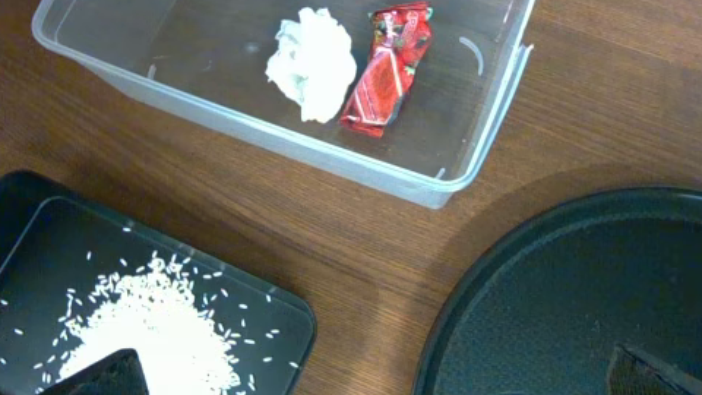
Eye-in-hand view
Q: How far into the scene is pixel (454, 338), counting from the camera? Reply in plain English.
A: Pixel (454, 338) is at a depth of 13.4 in.
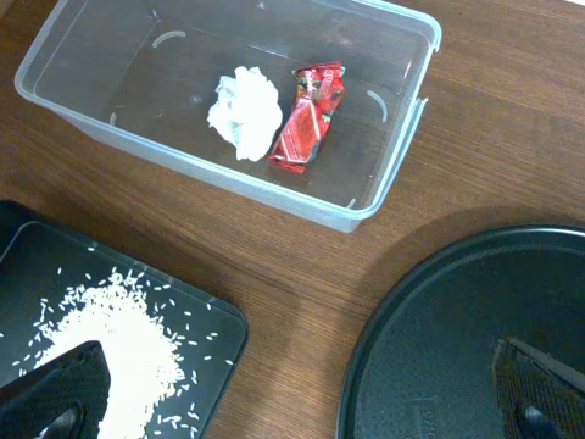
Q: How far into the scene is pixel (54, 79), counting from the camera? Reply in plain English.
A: Pixel (54, 79) is at a depth of 13.9 in.
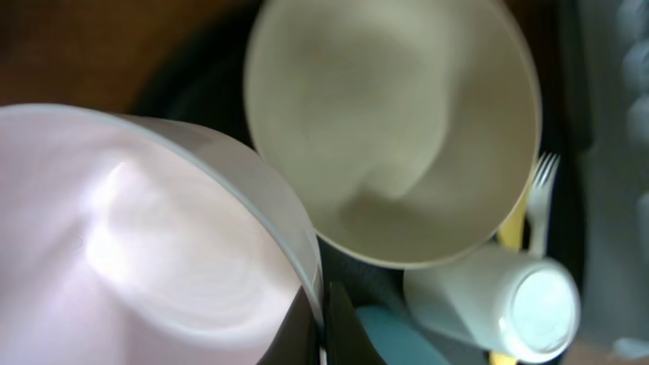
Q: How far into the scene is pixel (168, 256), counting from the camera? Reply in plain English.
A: Pixel (168, 256) is at a depth of 4.9 in.
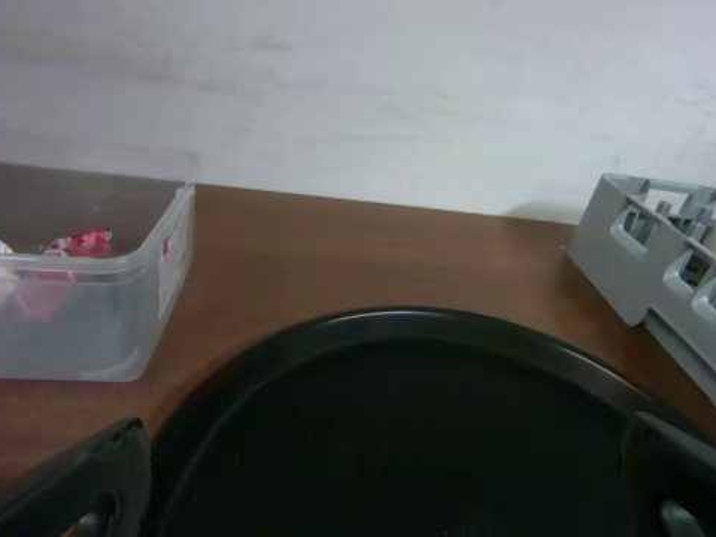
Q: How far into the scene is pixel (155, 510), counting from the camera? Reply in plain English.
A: Pixel (155, 510) is at a depth of 9.6 in.
